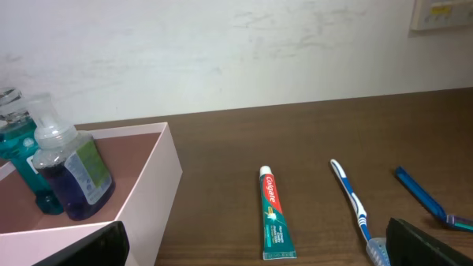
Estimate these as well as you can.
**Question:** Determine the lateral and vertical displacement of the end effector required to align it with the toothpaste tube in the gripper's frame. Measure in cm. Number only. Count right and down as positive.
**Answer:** 3.1, 14.5

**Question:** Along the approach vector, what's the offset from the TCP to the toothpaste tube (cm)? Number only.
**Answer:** 12.8

